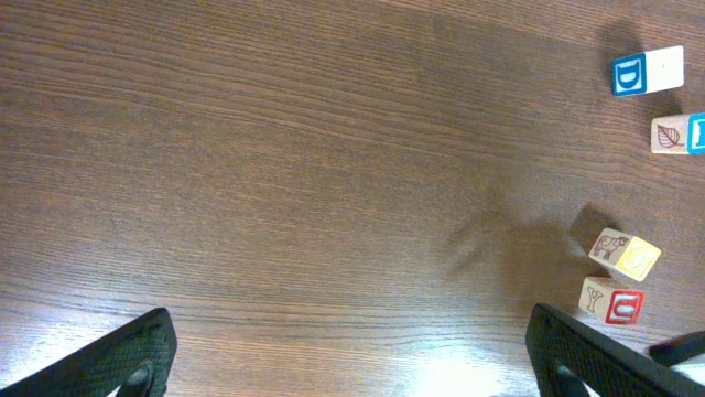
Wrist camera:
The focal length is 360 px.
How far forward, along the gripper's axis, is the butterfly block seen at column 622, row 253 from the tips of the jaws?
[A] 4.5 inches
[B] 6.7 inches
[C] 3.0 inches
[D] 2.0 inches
[B]
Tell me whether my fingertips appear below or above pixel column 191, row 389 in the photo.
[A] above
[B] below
[A]
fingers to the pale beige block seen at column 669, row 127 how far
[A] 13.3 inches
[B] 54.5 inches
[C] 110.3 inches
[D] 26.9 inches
[A]
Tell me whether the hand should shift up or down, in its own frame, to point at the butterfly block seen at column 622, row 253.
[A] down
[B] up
[A]
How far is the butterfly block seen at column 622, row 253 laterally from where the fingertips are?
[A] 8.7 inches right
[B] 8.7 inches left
[A]
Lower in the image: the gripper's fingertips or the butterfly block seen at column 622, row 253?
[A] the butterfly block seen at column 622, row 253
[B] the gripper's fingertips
[B]
